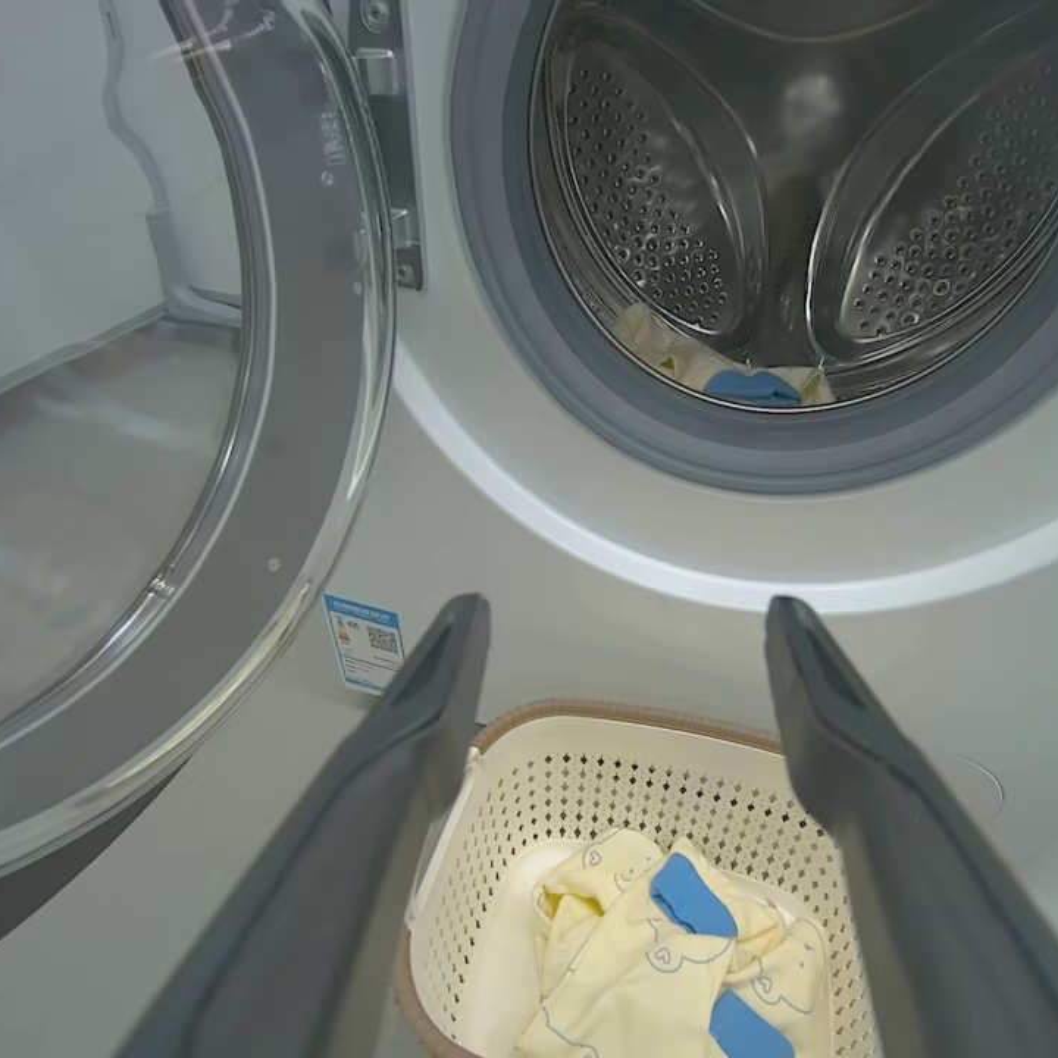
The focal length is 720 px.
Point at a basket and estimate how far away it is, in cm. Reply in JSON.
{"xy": [585, 769], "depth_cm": 52.2}
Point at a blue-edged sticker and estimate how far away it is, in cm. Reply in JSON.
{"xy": [363, 626], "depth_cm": 57.7}
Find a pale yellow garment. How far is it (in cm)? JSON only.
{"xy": [637, 974], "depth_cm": 44.0}
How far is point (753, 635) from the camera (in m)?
0.477
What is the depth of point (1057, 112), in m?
0.315
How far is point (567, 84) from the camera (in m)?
0.381
